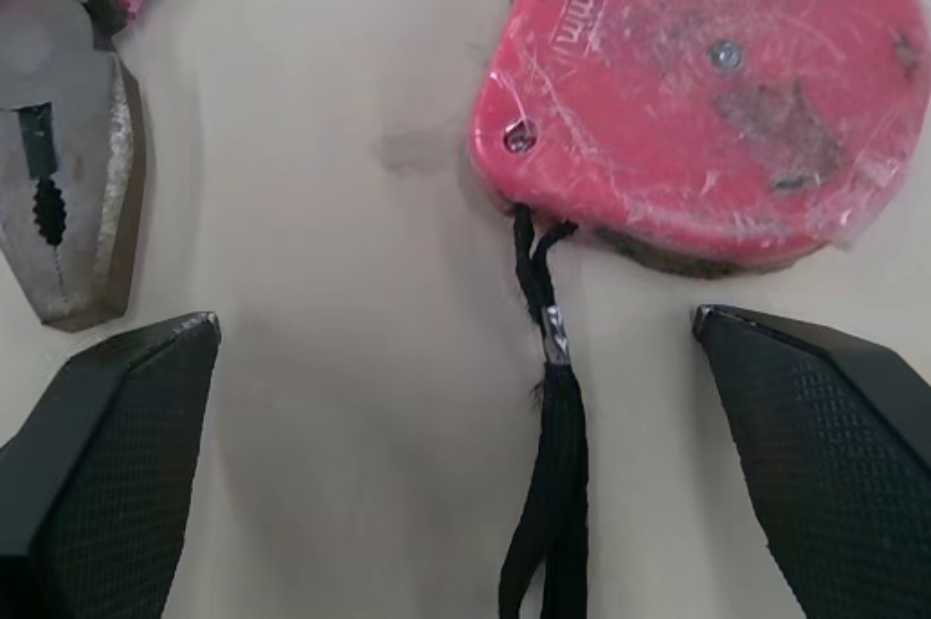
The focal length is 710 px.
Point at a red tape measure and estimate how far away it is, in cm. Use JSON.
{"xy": [712, 130], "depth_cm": 9.7}
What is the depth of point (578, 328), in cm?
10.4
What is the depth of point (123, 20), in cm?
11.7
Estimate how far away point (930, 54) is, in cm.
9.9
